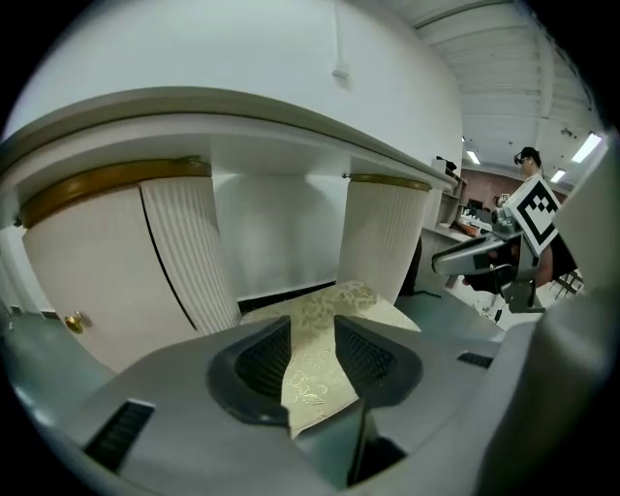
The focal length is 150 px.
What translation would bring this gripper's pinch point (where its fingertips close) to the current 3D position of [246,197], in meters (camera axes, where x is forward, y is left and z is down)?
(0.471, 0.280, -0.262)

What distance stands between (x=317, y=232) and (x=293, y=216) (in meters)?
0.162

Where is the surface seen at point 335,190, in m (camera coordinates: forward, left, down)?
(0.720, -0.132, -0.286)

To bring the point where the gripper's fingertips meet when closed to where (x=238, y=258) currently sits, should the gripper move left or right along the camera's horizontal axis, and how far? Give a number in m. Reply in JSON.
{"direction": "left", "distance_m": 0.361}

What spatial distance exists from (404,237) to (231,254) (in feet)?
2.389

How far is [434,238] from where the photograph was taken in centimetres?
102.1

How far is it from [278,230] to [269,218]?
0.239 feet

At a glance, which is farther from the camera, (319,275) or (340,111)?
(319,275)

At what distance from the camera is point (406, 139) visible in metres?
0.759

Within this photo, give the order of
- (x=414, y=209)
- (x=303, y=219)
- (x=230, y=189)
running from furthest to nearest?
1. (x=303, y=219)
2. (x=230, y=189)
3. (x=414, y=209)

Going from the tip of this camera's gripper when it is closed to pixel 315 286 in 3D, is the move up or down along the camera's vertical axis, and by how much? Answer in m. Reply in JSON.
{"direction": "down", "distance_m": 0.213}

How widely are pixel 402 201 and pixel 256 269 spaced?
715 mm

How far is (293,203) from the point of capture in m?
0.672

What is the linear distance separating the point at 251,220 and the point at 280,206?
147 millimetres

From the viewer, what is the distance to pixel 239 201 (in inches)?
22.79

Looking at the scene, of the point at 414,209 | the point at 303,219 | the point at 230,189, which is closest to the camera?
the point at 414,209

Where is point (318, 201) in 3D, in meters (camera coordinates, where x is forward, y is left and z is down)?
(0.712, -0.041, -0.224)

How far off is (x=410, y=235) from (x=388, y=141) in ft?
2.291

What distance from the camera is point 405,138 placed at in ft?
2.472

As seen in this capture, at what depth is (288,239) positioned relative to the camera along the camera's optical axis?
29.14 inches

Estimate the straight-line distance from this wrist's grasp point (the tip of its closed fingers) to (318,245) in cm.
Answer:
71.3

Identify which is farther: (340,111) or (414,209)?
(340,111)

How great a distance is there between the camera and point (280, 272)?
806 mm

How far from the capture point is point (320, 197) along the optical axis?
2.317 feet

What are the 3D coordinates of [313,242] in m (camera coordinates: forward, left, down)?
(0.802, -0.019, -0.017)

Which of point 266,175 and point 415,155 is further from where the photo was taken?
point 415,155

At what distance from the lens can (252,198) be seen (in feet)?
1.947
